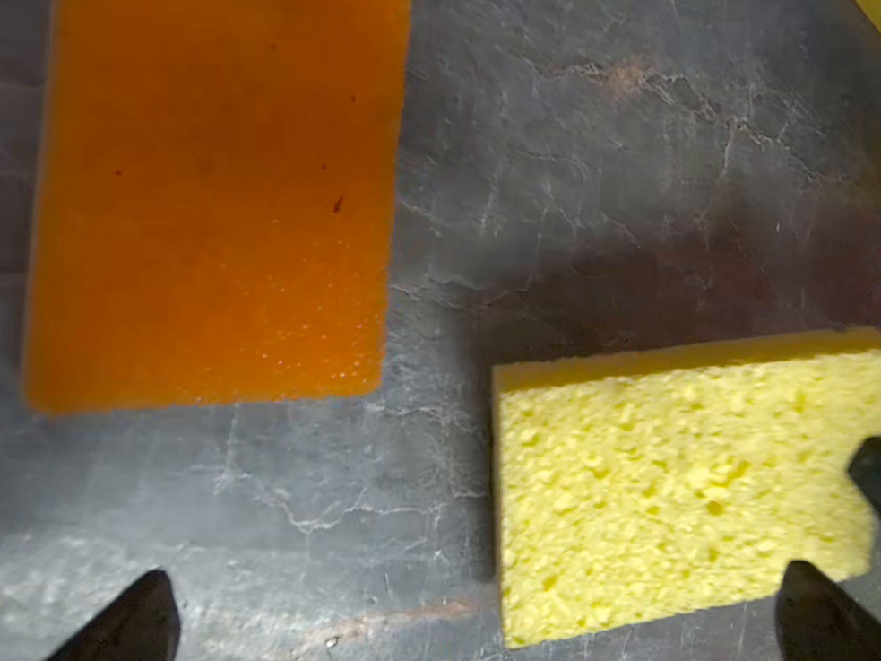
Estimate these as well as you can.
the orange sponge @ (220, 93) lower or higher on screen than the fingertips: higher
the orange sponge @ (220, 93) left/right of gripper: left
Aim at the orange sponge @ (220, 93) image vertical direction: up
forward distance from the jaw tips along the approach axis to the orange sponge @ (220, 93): 56 mm
